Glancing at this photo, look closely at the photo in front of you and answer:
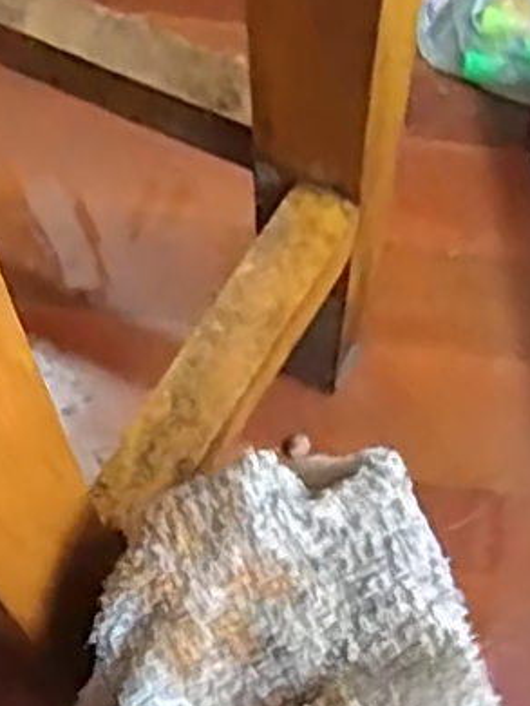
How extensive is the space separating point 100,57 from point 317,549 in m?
0.28

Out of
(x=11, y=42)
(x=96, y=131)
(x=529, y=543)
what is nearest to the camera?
(x=11, y=42)

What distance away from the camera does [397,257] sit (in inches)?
23.34

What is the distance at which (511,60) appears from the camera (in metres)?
0.65

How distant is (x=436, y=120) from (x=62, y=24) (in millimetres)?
276

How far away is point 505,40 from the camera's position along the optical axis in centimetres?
65.2

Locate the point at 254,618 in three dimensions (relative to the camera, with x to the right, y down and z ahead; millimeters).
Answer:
(-2, 60, 240)

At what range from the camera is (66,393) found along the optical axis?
55.9 cm

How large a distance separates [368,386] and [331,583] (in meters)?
0.32

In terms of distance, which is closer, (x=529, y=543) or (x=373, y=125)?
(x=373, y=125)

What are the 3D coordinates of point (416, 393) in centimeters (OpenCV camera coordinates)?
(7.9, 2.2, 55.8)

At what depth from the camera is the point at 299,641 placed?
9.40 inches

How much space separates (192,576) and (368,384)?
32.3cm

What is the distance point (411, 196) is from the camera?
0.60m

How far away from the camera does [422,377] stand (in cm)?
56.2

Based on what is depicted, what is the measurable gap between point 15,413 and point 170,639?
0.06 m

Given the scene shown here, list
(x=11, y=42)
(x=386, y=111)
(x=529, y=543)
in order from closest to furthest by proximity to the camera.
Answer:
(x=386, y=111) < (x=11, y=42) < (x=529, y=543)

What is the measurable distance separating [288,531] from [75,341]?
35.1 cm

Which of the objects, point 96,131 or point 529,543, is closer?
point 529,543

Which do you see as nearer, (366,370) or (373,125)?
(373,125)

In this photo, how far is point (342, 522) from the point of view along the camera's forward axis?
237 millimetres

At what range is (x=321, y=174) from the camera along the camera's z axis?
1.364 feet

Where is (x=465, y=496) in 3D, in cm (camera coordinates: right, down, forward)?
(10.0, 7.2, 53.0)
